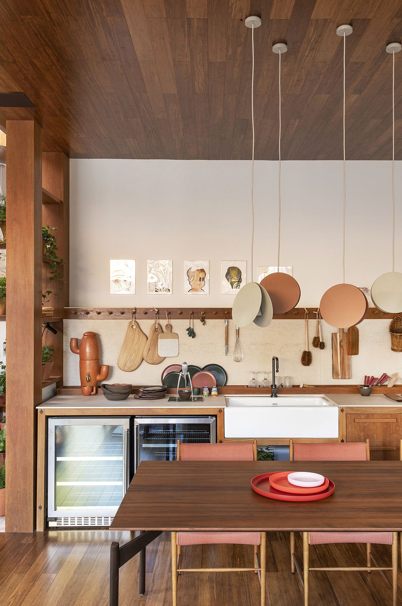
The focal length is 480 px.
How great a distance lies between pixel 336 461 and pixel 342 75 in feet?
7.73

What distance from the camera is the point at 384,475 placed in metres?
2.54

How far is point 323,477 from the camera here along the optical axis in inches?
95.0

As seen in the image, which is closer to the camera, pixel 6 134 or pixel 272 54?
pixel 272 54

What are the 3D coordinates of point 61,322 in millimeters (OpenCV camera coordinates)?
(-1316, 185, 4557)

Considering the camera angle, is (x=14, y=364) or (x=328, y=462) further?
(x=14, y=364)

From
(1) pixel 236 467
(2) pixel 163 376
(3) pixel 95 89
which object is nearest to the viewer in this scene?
(1) pixel 236 467

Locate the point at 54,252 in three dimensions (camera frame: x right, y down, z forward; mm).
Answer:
(-1309, -454, 4318)

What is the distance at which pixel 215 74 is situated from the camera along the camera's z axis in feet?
9.78

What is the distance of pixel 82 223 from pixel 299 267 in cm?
214

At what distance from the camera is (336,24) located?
8.11 ft

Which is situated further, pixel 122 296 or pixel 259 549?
pixel 122 296

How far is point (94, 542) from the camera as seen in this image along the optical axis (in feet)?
11.3

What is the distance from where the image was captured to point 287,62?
2.85 meters

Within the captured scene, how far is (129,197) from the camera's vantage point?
4.66 m

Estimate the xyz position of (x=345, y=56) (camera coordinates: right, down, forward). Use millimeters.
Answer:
(816, -1391, 2735)

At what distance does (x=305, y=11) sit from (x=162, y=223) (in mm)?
2533

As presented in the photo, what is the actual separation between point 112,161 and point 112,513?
314 centimetres

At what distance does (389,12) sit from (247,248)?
2.50 m

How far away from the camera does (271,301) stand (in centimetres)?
248

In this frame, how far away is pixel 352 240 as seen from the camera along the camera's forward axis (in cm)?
467

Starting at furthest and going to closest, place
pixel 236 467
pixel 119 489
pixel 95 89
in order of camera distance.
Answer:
pixel 119 489, pixel 95 89, pixel 236 467

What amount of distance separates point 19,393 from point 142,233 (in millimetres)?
1877
